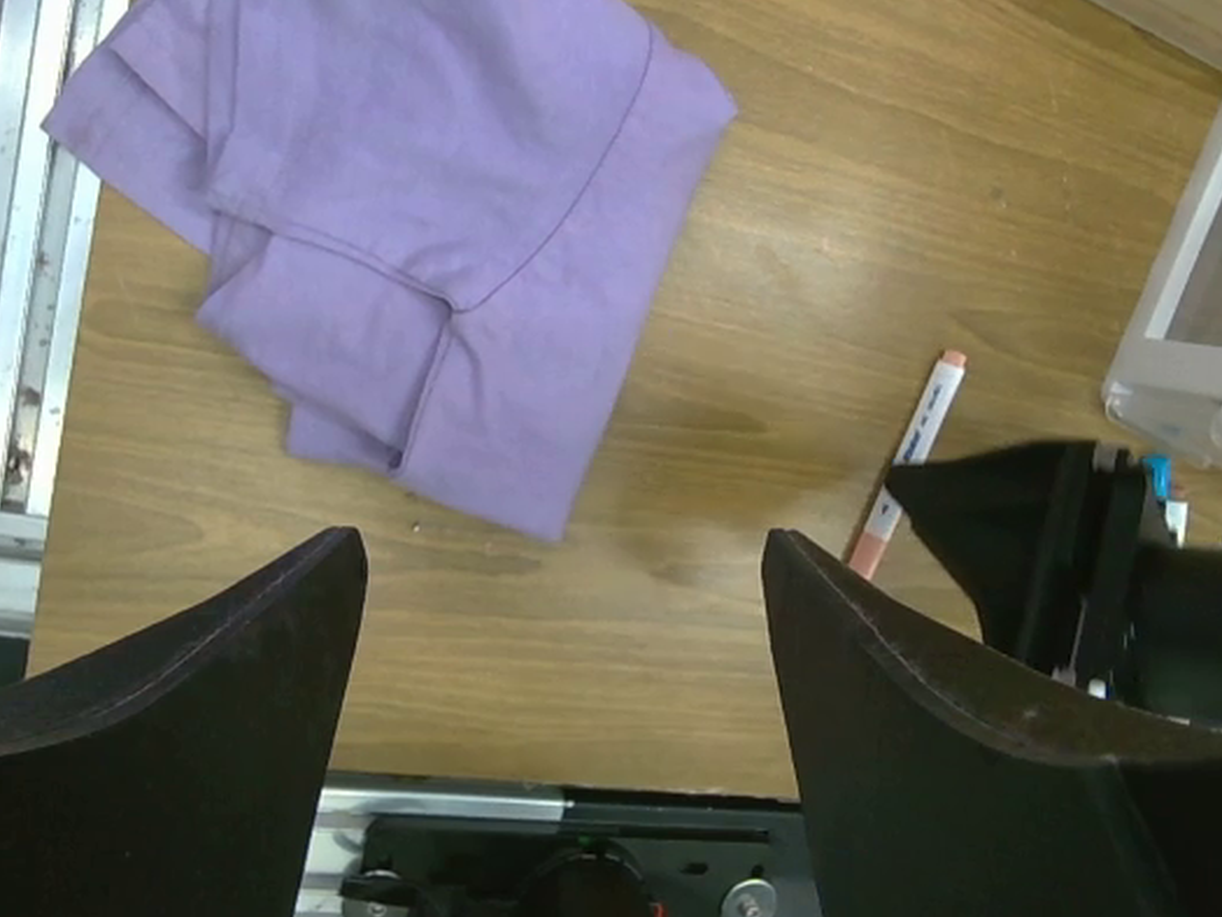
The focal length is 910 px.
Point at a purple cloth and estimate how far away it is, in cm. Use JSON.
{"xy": [396, 187], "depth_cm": 31.6}
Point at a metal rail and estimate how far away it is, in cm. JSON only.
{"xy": [24, 329], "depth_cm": 33.8}
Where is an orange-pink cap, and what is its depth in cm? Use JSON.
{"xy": [869, 552], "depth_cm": 43.0}
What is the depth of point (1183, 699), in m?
0.27
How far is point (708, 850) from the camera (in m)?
0.44
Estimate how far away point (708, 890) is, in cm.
44.3
